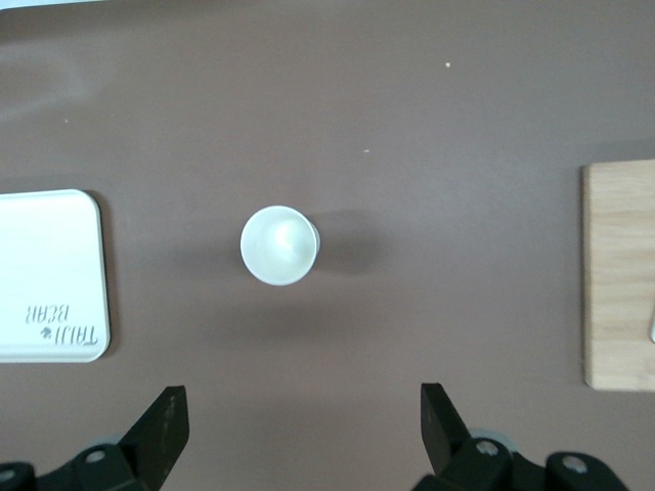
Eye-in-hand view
Operator: The cup: offset from the fingertips, in the hand frame (cm)?
Robot: 4.1 left, 3.4 up, 28.5 forward
Operator: By how much should the gripper move forward to bring its tips level with the wooden cutting board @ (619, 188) (cm)? Just the number.
Robot: 24.6
Operator: How far above or below the gripper's pointing line does the wooden cutting board sit in the in-hand camera (cm)?
Robot: 9.1 up
Operator: right of the claw: the wooden cutting board?
Robot: Yes.
